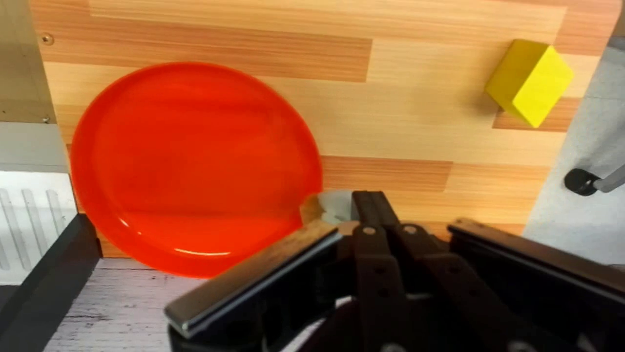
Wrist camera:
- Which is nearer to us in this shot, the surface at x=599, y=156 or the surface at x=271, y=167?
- The surface at x=271, y=167
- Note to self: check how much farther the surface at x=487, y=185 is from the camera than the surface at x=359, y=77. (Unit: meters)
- 0.051 m
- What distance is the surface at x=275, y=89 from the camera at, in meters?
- 0.264 m
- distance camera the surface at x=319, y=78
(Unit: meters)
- 0.262 m
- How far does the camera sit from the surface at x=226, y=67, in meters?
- 0.239 m
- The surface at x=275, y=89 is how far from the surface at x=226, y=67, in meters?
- 0.040 m
